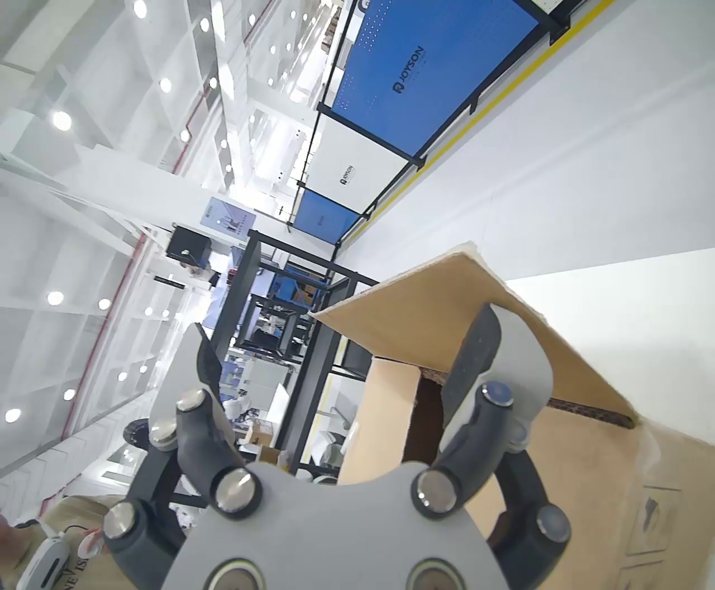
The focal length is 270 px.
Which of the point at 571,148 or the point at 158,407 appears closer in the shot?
the point at 158,407

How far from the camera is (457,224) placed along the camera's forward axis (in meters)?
1.828

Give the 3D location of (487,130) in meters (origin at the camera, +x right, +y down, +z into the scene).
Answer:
(1.005, -1.195, 1.889)

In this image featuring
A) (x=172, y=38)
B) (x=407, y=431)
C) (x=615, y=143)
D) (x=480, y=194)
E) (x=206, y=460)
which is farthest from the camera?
(x=172, y=38)

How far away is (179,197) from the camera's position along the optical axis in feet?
9.391

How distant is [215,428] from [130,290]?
5425 mm

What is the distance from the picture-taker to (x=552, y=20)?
144.8cm

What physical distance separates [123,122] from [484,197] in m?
4.516

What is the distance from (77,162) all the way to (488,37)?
4044mm

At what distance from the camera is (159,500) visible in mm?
67

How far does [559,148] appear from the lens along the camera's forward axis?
1.231 metres

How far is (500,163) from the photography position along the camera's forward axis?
1.628 meters

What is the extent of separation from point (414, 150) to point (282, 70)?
382.7cm

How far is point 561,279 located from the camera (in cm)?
33.6

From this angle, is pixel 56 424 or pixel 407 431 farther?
pixel 56 424

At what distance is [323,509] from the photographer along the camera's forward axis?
0.180 feet

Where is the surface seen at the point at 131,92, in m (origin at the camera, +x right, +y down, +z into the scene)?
(-2.877, -2.649, 3.241)

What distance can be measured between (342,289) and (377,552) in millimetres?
908

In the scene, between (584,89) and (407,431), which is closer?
(407,431)

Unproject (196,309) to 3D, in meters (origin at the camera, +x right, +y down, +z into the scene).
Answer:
(-2.930, 0.321, 5.054)

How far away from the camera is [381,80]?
2.193 m

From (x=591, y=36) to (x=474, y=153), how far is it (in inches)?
34.54

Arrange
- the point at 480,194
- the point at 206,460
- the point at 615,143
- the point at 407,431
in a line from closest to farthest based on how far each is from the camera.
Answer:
the point at 206,460
the point at 407,431
the point at 615,143
the point at 480,194
